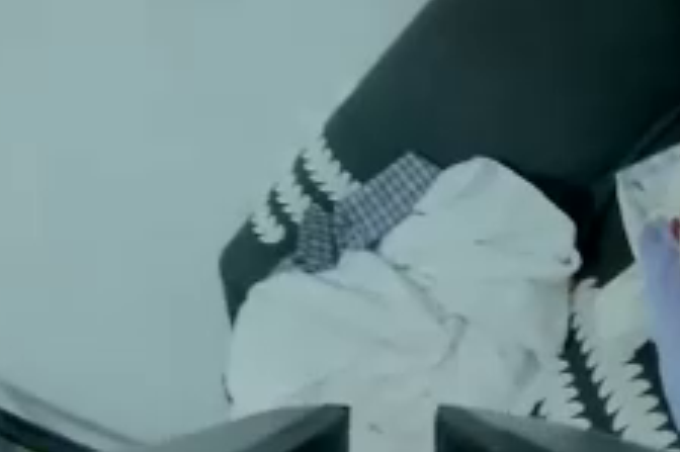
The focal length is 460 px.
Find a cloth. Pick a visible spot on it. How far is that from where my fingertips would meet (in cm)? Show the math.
Where the fingertips would meet: pixel (364, 399), depth: about 10.7 cm
Cloth: pixel (384, 198), depth: about 47.5 cm
Ahead = object depth - fingertip depth = 47.5 - 10.7 = 36.8 cm
Right of the fingertips: about -0.3 cm
Down from the fingertips: about -3.8 cm
Total distance = sqrt(ahead^2 + right^2 + down^2) = sqrt(36.8^2 + (-0.3)^2 + (-3.8)^2) = 37.0 cm
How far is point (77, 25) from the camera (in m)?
0.44
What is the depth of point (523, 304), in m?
0.41
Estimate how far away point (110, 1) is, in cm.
42.7
